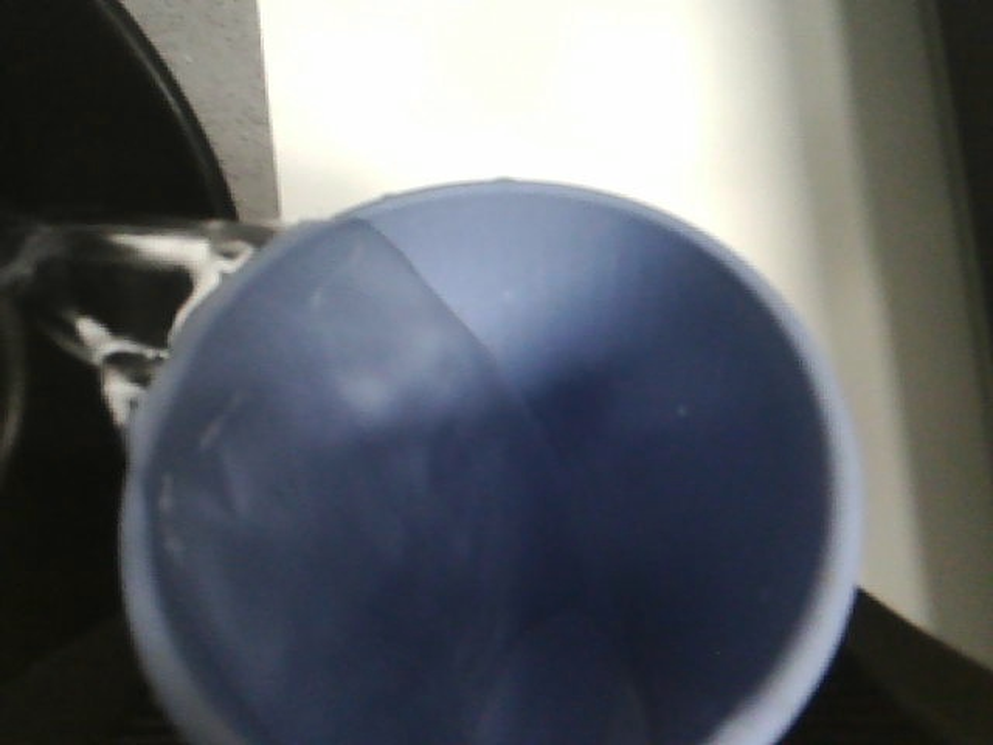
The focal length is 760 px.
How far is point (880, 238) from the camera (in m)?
0.285
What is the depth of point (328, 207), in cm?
39.9
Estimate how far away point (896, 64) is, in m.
0.279
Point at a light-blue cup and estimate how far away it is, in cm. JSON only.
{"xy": [497, 466], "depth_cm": 13.4}
